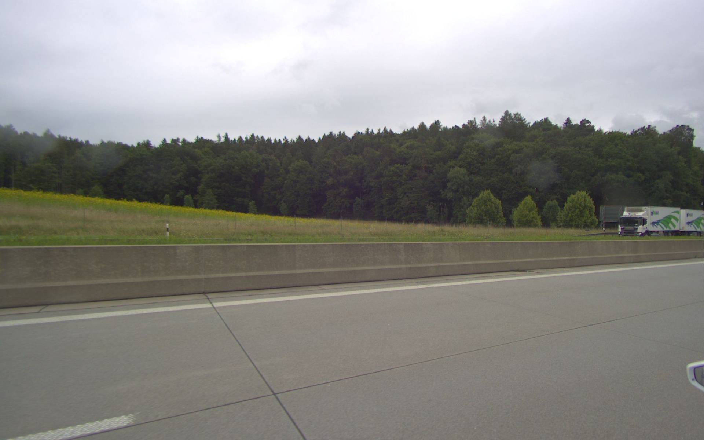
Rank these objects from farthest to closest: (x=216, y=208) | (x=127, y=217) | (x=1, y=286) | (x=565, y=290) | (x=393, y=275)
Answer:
1. (x=216, y=208)
2. (x=127, y=217)
3. (x=393, y=275)
4. (x=565, y=290)
5. (x=1, y=286)

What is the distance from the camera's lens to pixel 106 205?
3921cm

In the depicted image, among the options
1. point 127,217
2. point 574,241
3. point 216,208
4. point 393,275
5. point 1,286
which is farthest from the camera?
point 216,208

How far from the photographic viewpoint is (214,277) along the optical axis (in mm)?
7664

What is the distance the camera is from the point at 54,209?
31.3 meters

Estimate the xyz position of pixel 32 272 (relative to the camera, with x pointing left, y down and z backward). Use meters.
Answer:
(5.55, 0.84, -6.22)

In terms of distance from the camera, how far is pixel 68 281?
6.44 m

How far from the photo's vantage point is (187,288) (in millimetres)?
7353

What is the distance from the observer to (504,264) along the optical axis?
12214mm

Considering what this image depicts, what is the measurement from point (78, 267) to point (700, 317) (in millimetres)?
10785

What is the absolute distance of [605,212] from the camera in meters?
56.4

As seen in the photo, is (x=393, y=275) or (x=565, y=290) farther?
(x=393, y=275)

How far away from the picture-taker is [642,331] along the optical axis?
514 cm

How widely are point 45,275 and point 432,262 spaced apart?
8.88 meters

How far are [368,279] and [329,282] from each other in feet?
3.71

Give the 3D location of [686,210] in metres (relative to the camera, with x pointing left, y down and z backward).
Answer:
(-44.35, -1.55, -48.32)

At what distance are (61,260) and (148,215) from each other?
32132mm

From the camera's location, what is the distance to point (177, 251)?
733cm

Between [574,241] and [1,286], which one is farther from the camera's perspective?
[574,241]

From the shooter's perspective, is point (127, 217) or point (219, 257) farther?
point (127, 217)

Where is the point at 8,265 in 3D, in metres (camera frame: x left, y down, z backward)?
(5.83, 0.70, -6.07)

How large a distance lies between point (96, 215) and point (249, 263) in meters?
31.1

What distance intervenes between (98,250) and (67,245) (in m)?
0.46
